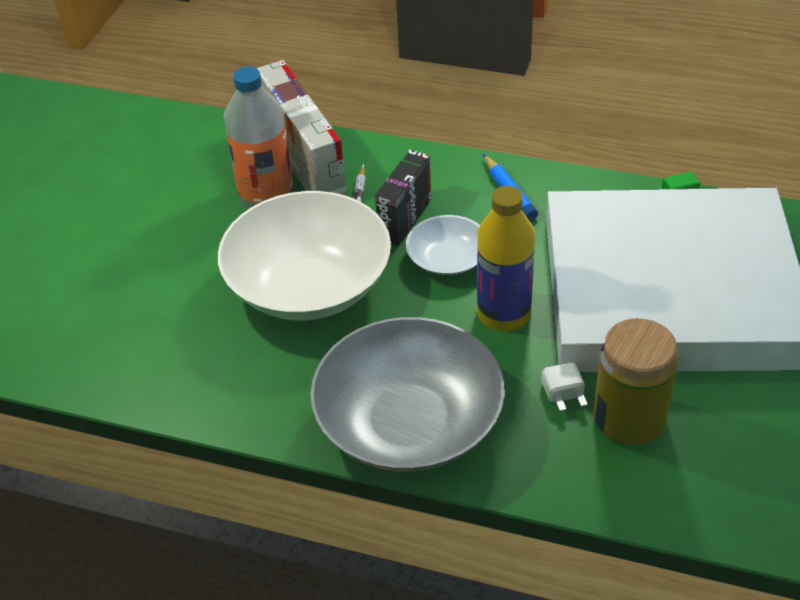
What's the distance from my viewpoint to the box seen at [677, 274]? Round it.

about 1.3 meters

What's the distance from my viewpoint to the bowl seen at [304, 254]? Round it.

about 1.4 meters

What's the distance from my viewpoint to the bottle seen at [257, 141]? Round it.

about 1.3 meters

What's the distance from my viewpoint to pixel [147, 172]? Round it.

about 1.5 meters

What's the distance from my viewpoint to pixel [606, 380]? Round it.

about 1.1 meters

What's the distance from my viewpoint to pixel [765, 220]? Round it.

about 1.3 meters

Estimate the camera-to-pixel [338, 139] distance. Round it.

about 1.4 meters

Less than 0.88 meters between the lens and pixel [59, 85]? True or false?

false

